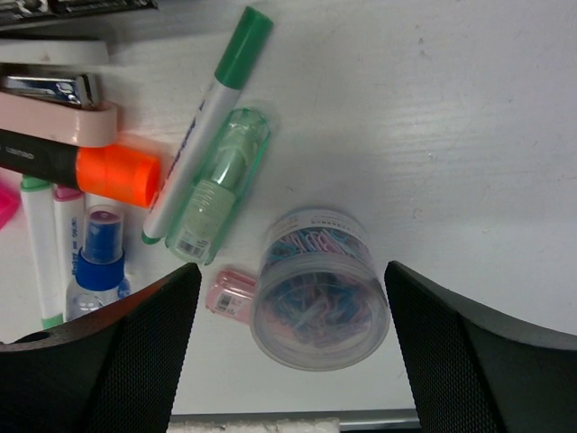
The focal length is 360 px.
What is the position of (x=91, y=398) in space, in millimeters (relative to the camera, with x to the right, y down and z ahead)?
(-41, 35, 70)

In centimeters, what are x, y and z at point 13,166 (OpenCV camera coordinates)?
(-13.1, -2.6, 16.3)

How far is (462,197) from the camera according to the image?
17.5cm

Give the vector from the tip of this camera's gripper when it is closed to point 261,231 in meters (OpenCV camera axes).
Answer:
(-0.017, -0.013, 0.040)

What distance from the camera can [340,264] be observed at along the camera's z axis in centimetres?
14.0

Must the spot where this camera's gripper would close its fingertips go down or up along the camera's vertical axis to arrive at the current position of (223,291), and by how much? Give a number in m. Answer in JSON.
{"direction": "down", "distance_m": 0.021}

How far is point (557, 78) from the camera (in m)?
0.148

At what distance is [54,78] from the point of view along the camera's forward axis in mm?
136

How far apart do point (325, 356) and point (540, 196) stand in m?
0.131

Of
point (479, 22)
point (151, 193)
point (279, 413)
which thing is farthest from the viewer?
point (279, 413)

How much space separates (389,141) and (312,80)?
0.147ft

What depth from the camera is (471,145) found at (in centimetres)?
16.3

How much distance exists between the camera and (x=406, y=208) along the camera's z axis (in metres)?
0.180

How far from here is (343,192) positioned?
17.7cm

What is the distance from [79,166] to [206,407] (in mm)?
196

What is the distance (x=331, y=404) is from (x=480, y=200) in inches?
6.95

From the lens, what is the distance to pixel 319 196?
17.8cm

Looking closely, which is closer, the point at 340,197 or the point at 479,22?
the point at 479,22

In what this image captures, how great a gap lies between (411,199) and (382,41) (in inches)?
2.92

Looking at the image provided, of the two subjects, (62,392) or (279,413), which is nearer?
(62,392)

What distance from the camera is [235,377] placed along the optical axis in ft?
0.804

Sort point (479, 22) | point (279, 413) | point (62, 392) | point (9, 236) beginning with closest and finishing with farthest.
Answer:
point (62, 392), point (479, 22), point (9, 236), point (279, 413)

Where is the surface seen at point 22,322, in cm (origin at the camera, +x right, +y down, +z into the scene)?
(-17.7, 6.5, 22.7)

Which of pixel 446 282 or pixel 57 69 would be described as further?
pixel 446 282

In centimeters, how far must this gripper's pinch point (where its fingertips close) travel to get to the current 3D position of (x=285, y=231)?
2.4

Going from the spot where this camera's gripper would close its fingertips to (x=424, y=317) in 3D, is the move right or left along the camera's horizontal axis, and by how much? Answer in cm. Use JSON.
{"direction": "right", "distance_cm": 4.0}

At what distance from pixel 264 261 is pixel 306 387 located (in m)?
0.130
